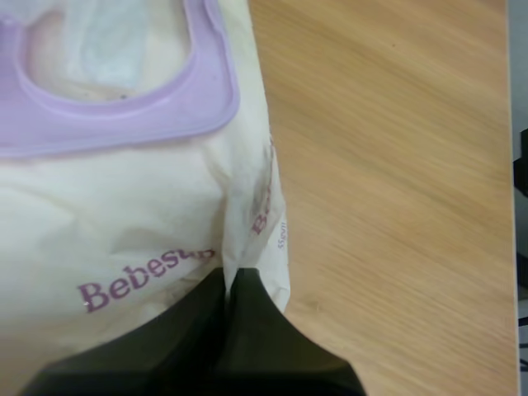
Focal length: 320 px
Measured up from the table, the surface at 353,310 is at 0 cm.
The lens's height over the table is 15 cm.
